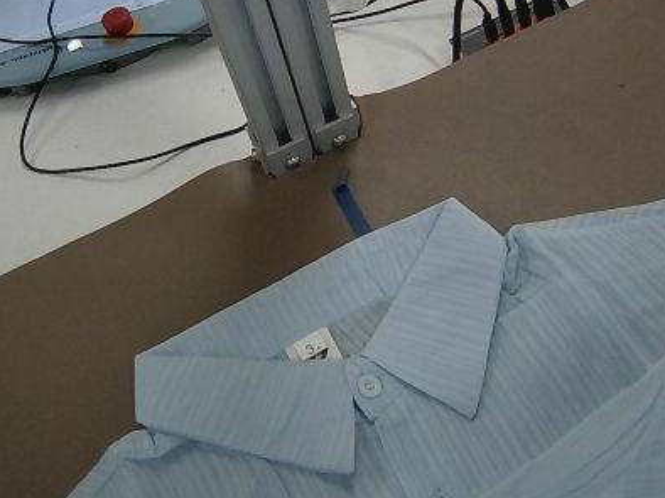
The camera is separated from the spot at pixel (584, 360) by 392 mm.
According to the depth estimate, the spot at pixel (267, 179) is 492 mm from the camera.
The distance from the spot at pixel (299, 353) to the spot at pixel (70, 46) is 471 mm.
